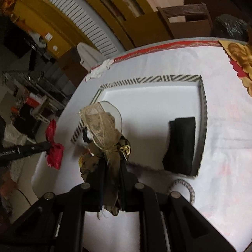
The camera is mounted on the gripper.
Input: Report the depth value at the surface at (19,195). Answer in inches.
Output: 63.8in
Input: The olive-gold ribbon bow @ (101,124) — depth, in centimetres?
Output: 11.7cm
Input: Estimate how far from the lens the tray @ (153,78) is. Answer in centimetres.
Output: 29.6cm
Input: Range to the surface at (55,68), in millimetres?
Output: 2453mm
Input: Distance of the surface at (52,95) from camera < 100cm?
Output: no
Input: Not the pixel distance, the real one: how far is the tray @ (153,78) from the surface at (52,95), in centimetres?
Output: 247.2cm
